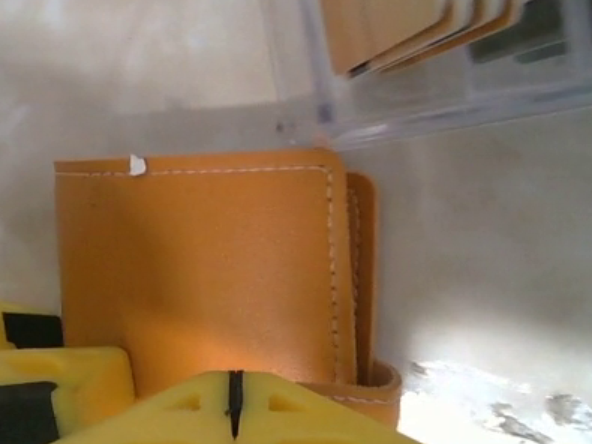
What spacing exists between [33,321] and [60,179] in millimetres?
42

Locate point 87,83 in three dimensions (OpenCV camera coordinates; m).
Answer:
(-0.053, -0.035, 0.144)

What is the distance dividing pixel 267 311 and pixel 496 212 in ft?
0.17

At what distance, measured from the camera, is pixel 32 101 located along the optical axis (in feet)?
0.49

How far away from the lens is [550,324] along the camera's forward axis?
12.7cm

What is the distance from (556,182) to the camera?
0.12 metres

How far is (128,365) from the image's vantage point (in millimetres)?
131

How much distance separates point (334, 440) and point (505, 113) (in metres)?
0.08

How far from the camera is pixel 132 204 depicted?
0.13m

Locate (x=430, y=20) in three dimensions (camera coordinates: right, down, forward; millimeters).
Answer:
(16, -24, 72)

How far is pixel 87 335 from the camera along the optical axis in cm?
13.8

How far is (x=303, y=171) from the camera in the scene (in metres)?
0.12

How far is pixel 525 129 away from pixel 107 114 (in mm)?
96

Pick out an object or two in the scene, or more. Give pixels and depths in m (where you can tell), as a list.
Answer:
- clear plastic box (294,41)
- card holder (206,267): 0.123 m

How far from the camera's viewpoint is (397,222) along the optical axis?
13.1 cm
